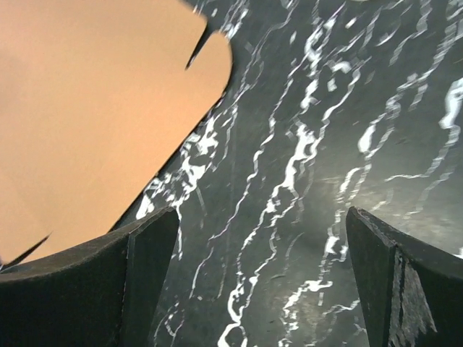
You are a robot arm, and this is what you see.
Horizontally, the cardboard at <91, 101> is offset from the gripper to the left.
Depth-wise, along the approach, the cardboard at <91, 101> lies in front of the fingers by 233 millimetres.
